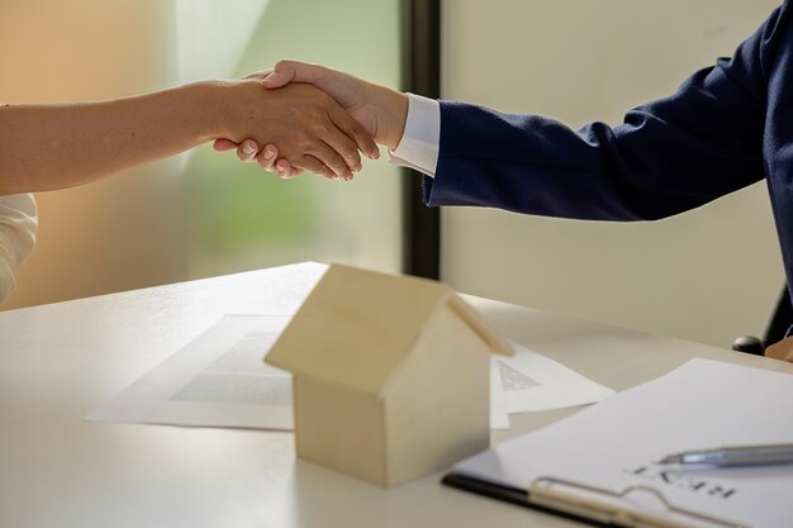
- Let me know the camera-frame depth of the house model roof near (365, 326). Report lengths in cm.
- Approximately 96.1 cm
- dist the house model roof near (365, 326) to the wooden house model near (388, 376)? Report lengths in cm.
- Approximately 4.2 cm
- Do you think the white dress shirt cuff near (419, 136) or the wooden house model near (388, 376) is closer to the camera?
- The wooden house model
